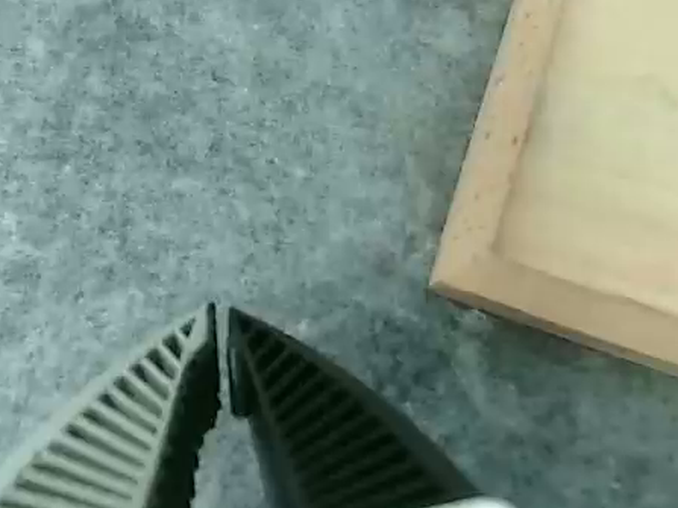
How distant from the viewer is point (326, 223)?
5.30 inches

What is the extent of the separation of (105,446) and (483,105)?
9.1 cm

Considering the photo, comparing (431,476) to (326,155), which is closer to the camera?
(431,476)

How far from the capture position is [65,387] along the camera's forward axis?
124 mm

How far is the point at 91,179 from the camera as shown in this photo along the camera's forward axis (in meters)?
0.131

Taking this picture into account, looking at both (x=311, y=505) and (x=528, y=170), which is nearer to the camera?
(x=311, y=505)

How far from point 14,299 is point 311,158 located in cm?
6.3

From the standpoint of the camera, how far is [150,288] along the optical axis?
0.129 metres

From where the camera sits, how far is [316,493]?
0.270ft

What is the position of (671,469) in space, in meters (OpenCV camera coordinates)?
(0.061, 0.040, 0.136)

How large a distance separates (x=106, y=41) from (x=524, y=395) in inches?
4.20

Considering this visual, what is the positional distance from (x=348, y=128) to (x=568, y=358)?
6.1 cm

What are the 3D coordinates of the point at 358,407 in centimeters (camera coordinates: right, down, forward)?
(0.3, 2.1, 9.7)

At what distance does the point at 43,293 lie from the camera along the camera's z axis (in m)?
0.127

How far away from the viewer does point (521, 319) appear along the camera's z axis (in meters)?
0.127

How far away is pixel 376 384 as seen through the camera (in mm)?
132

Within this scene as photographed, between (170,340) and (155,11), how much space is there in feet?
0.226

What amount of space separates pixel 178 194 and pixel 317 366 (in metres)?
0.048

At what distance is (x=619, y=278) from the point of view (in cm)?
13.5

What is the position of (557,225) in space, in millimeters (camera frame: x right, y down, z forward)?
(41, -6, 135)

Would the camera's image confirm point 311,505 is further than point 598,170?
No
